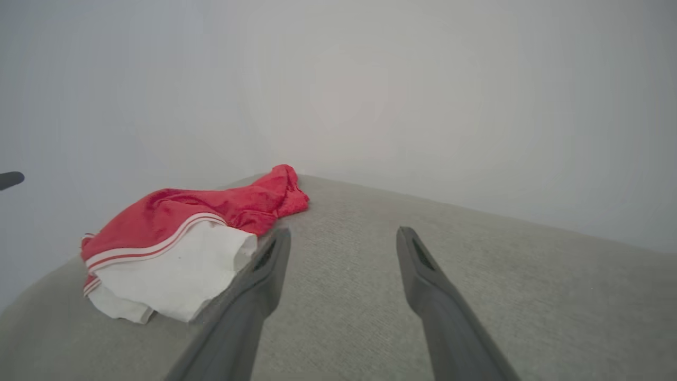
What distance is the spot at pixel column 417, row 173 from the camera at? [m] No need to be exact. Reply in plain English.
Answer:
The distance from the camera to the spot at pixel column 417, row 173 is 0.52 m.
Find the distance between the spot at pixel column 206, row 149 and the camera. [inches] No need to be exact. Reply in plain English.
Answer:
Looking through the camera, the spot at pixel column 206, row 149 is about 37 in away.
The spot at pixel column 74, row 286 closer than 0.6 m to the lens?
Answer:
Yes
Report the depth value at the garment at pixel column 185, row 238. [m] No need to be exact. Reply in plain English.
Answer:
Relative to the camera, the garment at pixel column 185, row 238 sits at a depth of 0.28 m.
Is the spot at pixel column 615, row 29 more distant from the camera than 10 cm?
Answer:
Yes
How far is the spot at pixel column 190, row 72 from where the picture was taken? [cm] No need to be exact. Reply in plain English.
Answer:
The range from the camera to the spot at pixel column 190, row 72 is 86 cm.
